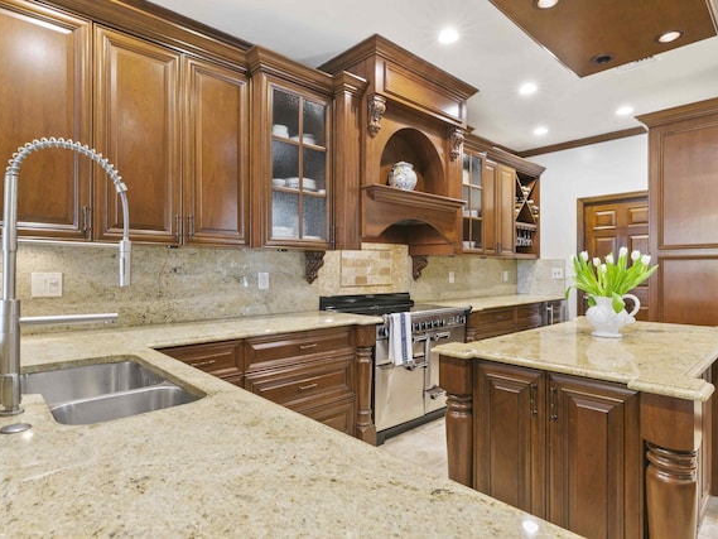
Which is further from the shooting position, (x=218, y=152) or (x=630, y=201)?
(x=630, y=201)

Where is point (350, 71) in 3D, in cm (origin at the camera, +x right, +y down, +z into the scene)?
(-6, -137, 295)

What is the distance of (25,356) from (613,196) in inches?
200

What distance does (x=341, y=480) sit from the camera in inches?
24.6

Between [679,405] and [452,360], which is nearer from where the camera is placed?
[679,405]

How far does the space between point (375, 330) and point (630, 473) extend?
1.59 meters

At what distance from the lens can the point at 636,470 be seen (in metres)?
1.39

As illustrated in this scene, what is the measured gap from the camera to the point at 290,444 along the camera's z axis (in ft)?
2.47

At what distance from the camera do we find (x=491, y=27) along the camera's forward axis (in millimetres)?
2549

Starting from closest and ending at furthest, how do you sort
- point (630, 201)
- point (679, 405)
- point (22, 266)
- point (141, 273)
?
point (679, 405), point (22, 266), point (141, 273), point (630, 201)

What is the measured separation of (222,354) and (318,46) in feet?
6.69

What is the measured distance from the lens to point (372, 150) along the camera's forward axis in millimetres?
2907

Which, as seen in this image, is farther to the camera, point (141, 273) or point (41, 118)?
point (141, 273)

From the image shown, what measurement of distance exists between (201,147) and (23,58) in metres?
0.80

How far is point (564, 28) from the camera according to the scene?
1.53 meters

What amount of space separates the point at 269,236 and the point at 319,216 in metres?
0.42

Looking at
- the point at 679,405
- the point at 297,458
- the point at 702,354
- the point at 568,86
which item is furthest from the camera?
the point at 568,86

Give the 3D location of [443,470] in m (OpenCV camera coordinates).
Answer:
(0.50, 1.20, 2.55)

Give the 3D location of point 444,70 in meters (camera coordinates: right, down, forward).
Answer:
(0.63, -1.46, 3.12)

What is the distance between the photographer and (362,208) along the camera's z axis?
2883 mm

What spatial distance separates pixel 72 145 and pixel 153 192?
3.95 ft

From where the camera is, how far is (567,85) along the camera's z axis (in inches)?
133

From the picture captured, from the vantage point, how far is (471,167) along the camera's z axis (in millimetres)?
4208
